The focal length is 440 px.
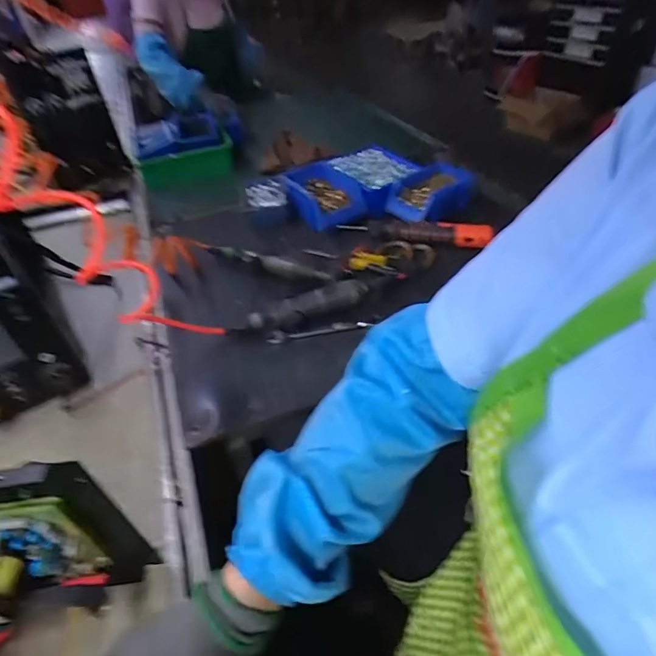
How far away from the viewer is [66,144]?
1.085m

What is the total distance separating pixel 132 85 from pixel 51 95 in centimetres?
132.3

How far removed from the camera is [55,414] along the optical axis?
24.06 inches

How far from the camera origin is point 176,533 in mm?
473

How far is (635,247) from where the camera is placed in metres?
0.205

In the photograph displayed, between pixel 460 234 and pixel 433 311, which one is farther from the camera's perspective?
pixel 460 234

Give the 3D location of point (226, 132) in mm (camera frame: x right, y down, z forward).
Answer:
(-314, -604, 1368)

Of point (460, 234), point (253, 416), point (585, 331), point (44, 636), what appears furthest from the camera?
point (460, 234)

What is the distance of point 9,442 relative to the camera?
0.596 metres

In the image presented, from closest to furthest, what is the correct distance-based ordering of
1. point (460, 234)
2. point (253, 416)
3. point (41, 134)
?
point (253, 416) → point (460, 234) → point (41, 134)

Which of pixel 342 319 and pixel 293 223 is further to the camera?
pixel 293 223

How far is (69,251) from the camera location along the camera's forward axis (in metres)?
1.051

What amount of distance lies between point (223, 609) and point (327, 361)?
0.380 metres

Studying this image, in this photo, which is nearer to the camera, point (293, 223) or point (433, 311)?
point (433, 311)

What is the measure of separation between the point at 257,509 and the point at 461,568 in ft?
0.891

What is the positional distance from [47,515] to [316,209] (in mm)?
707

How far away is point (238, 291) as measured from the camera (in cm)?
78.2

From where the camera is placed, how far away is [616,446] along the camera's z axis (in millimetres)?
182

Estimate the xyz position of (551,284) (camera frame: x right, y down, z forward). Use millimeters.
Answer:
(123, -24, 244)

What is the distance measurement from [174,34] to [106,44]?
1.146m

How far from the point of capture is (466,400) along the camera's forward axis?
1.092ft

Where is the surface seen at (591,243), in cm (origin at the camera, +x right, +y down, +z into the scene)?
(13.5, -4.4, 22.6)

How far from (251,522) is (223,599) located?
0.050 m
